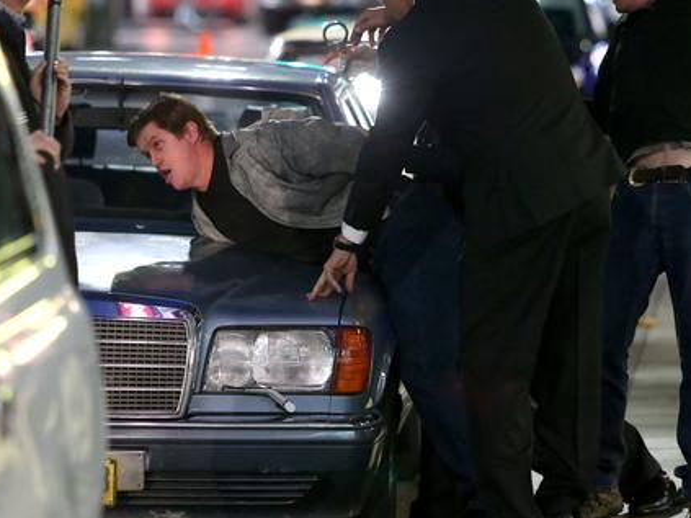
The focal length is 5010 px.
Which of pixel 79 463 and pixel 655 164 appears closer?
pixel 79 463

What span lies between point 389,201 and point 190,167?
668 millimetres

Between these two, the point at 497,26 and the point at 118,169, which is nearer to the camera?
the point at 497,26

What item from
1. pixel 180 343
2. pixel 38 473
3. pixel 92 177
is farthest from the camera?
pixel 92 177

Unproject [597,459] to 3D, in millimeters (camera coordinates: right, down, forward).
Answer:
(801, 640, 15962)

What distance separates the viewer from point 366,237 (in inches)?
598

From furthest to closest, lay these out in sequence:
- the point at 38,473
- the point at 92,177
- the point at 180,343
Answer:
the point at 92,177 > the point at 180,343 > the point at 38,473

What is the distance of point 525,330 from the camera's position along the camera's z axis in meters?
15.1

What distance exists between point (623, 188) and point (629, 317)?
1.59ft

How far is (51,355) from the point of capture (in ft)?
31.8

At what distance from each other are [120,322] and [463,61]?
4.22ft

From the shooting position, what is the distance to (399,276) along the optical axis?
15.6 metres

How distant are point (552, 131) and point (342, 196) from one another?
1537mm

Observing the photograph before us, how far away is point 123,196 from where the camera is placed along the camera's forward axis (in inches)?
698

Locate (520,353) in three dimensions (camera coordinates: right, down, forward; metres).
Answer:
(0.53, 0.29, 15.12)

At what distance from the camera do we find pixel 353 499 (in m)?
14.8

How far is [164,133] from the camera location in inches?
628

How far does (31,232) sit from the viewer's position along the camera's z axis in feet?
33.7

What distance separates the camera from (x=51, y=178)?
12559 mm

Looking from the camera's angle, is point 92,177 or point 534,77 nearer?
point 534,77

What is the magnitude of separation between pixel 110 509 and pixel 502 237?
143 cm

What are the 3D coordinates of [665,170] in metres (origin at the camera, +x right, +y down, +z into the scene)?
(1.01, -0.28, 15.87)

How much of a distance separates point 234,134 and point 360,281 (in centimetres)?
103
